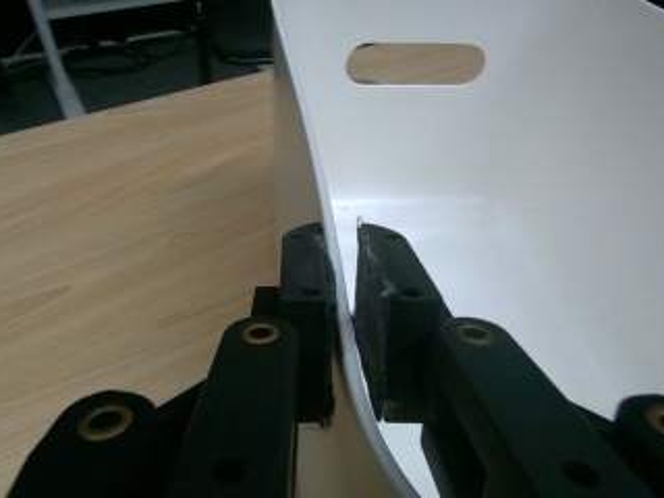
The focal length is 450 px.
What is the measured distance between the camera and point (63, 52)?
1.717 meters

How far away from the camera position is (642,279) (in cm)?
23.4

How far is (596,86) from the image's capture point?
0.830ft

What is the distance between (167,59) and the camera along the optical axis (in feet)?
6.008

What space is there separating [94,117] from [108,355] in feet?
0.838

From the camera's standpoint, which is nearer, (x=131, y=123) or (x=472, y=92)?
(x=472, y=92)

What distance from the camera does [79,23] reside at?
1735 millimetres

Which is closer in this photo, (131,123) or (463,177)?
(463,177)

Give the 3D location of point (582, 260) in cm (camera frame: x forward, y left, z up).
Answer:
(26.5, -14.1, -0.7)

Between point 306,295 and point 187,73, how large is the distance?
74.59 inches

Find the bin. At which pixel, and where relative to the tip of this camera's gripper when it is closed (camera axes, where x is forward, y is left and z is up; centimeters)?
[523, 187], offset (18.9, -12.3, 4.7)

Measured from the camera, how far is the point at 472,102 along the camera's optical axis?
292mm

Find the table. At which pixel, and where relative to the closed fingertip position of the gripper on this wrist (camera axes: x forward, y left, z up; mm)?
(67,227), offset (176, 179, 22)

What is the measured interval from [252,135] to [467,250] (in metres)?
0.206

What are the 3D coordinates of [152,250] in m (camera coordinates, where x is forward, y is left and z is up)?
(0.282, 0.116, -0.001)

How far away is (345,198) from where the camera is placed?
312 mm

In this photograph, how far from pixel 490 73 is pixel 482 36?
24 mm

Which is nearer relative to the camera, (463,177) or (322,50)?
(322,50)

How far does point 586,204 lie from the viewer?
0.262 metres
